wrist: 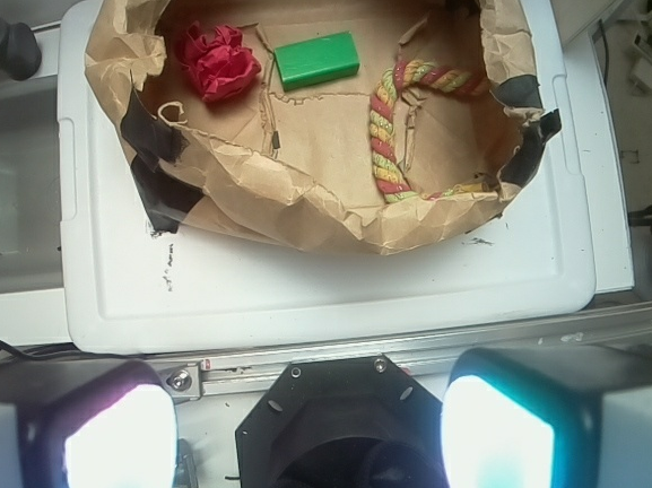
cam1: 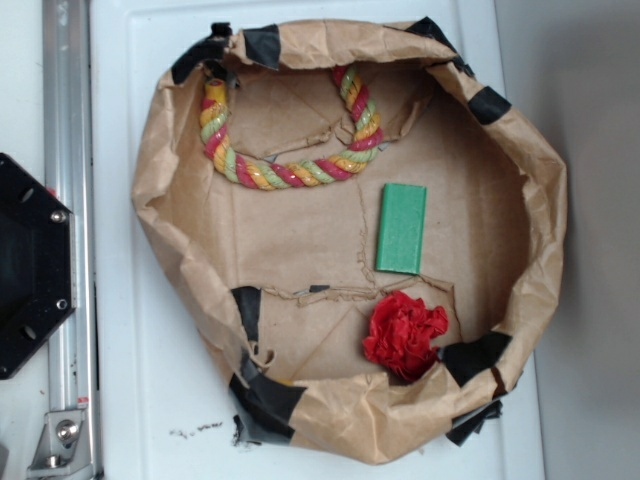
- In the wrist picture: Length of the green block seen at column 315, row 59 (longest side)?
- 0.062 m
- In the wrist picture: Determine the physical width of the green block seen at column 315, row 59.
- 0.035 m
